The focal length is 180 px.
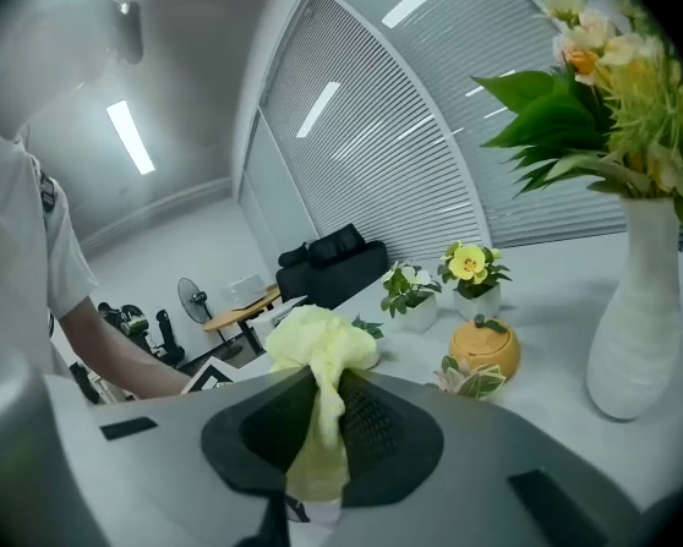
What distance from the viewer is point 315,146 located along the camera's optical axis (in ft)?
3.41

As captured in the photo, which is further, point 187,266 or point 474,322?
point 187,266

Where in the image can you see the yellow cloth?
[318,354]

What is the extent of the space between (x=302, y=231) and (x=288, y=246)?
0.50 meters

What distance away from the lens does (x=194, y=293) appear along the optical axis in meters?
2.33

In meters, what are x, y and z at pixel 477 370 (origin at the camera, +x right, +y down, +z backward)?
(0.143, 0.098, -0.157)

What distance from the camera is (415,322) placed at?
0.36 meters

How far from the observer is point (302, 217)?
1532 millimetres

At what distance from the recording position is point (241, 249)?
3.08 metres

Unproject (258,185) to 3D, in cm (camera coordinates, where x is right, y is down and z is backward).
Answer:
(-98.8, -108.3, -199.8)

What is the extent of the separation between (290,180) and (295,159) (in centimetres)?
20.3

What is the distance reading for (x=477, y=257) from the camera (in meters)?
0.26

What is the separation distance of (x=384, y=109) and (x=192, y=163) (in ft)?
9.93

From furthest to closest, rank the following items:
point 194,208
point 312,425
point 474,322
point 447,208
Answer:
1. point 194,208
2. point 447,208
3. point 474,322
4. point 312,425

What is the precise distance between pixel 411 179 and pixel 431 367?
2.404ft

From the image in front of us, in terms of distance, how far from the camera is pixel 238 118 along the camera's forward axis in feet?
5.33

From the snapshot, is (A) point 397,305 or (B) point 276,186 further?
(B) point 276,186

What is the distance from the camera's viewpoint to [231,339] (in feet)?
9.48
